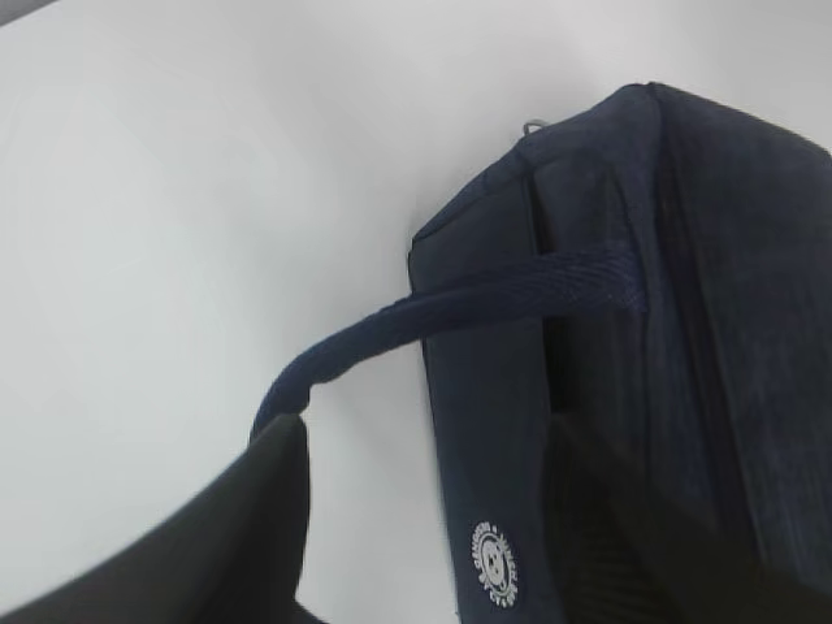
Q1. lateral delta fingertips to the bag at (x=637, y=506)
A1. 2.7 cm to the right

